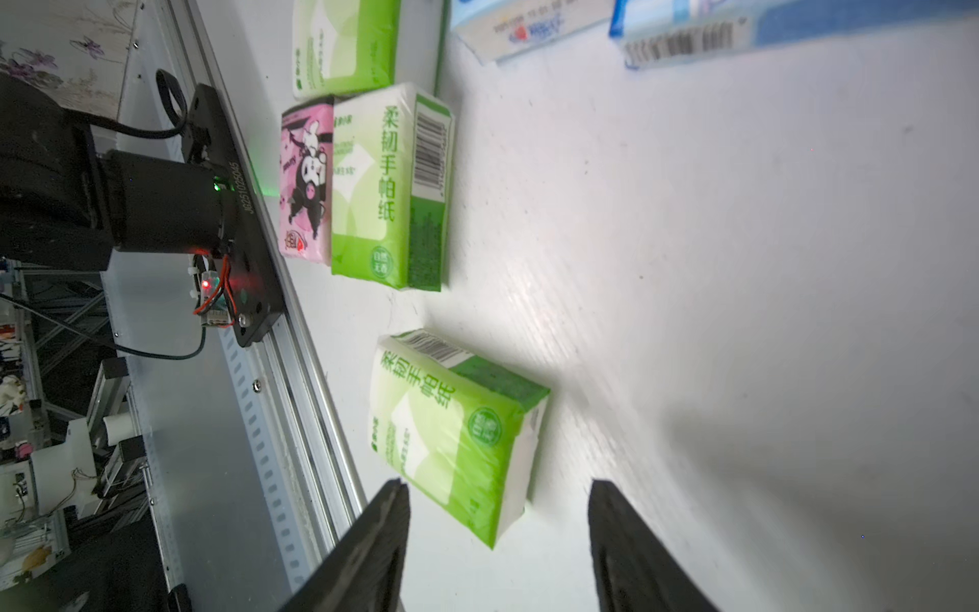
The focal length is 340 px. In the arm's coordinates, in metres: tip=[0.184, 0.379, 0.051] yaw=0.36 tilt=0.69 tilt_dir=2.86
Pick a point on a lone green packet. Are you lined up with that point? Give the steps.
Lone green packet: pixel (455, 429)
Going straight down, the gripper lands at: (557, 436)
Error right in the image ≈ -0.026 m
Error up in the image ≈ 0.007 m
Image right, in the arm's axes = (cos(yaw), sin(yaw)) = (cos(0.36), sin(0.36)) = (0.936, 0.352)
Image up, in the arm's axes = (-sin(yaw), cos(yaw)) = (-0.352, 0.936)
Move = error right × image right + error up × image up = -0.026 × (0.936, 0.352) + 0.007 × (-0.352, 0.936) = (-0.027, -0.003) m
Goal = tip + move = (0.184, 0.379) + (-0.027, -0.003) = (0.157, 0.376) m
Distance to move = √((-0.027)² + (-0.003)²) = 0.027 m
Lined up (within 0.02 m)? 0.027 ≥ 0.02, so no
